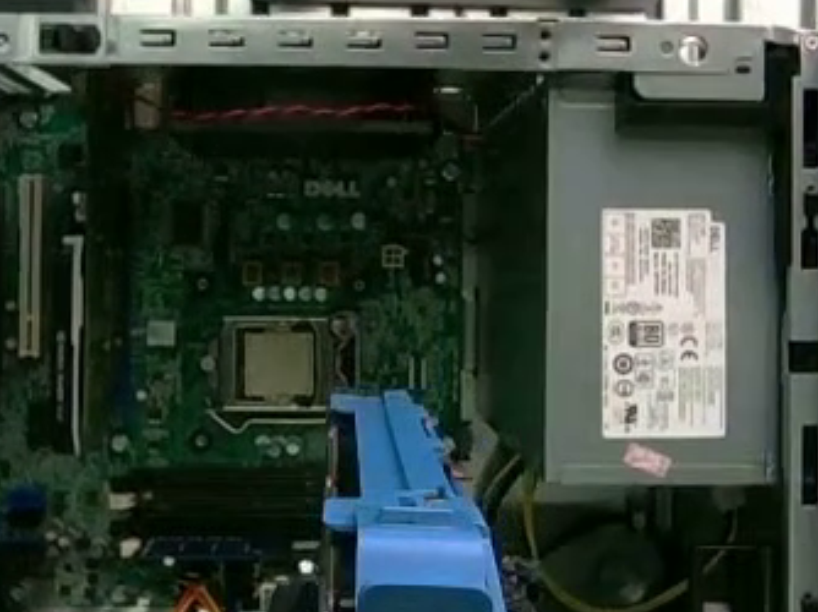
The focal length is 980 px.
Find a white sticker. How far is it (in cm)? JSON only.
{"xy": [652, 282], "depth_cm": 32.8}
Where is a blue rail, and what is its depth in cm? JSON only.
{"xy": [407, 564], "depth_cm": 13.3}
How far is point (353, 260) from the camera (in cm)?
46.6
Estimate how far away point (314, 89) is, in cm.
32.3
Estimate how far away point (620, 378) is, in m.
0.328
